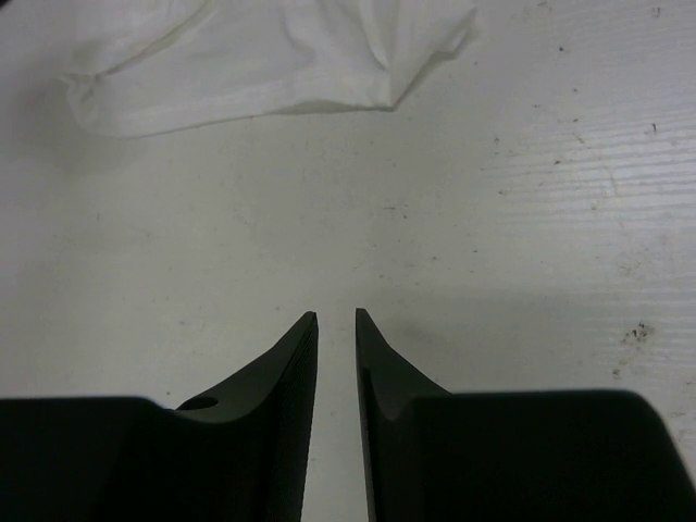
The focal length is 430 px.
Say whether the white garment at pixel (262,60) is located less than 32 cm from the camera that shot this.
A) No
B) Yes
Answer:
B
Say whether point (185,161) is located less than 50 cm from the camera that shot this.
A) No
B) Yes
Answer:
B
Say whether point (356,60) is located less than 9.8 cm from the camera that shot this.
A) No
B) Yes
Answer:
A
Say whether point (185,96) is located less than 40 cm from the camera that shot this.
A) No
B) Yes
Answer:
B
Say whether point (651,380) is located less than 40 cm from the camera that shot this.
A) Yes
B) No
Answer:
A
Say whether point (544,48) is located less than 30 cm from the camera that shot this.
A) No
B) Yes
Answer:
B
